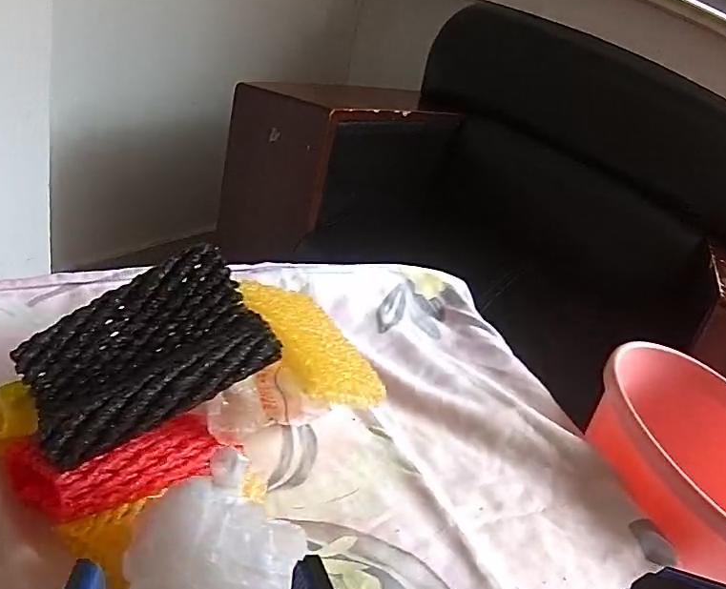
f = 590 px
Estimate the real-world distance between the wooden cabinet at [283, 160] and the point at [542, 107]. No need to be exact.
0.61 meters
Which object, the point at [122, 223] or the cloth-covered table at [445, 446], has more distance to the camera?
the point at [122, 223]
I want to know how far the white knotted plastic bag at [206, 588] is from the black chair at [588, 160]. No need to be exact.
1.15 meters
